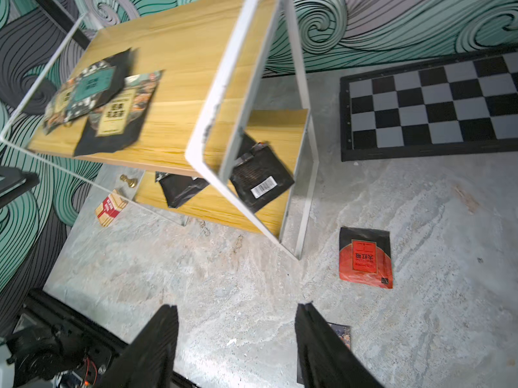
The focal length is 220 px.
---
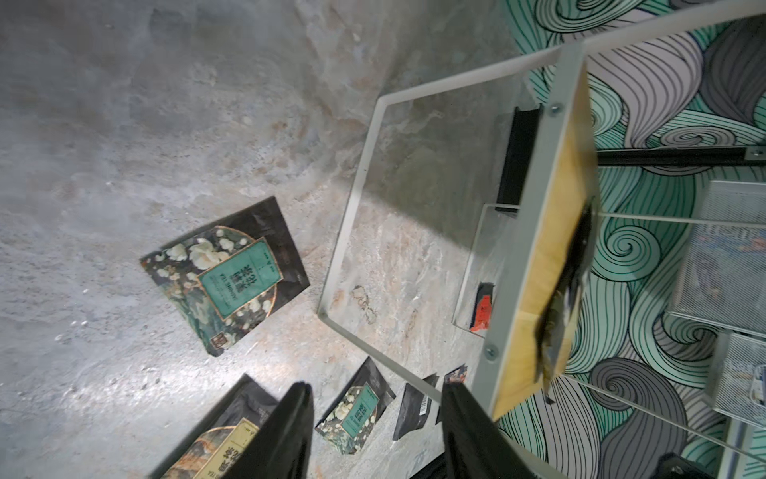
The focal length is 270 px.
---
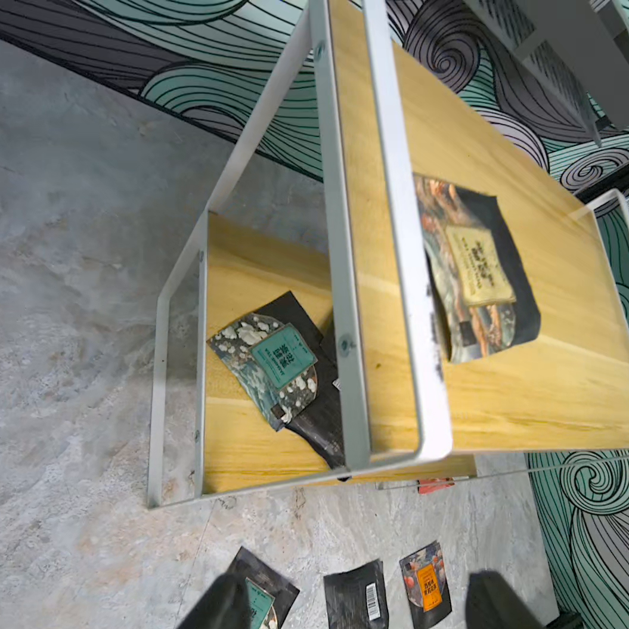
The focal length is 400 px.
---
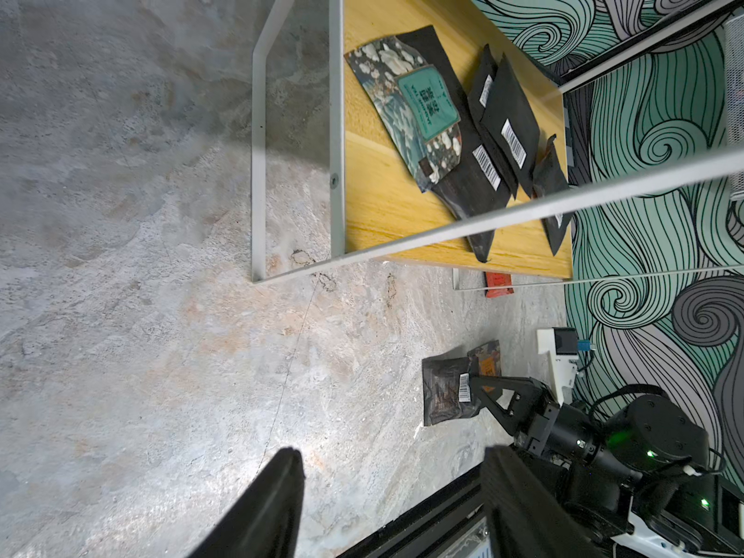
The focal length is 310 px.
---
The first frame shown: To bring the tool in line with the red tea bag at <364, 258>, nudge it right.
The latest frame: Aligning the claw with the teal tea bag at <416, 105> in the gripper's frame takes 13 mm to the right and 93 mm up.
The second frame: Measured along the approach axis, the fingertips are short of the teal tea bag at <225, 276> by 94 mm.
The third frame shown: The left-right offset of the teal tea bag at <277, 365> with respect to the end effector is 61 mm to the left.
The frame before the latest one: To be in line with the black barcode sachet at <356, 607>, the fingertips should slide 2 mm to the left.
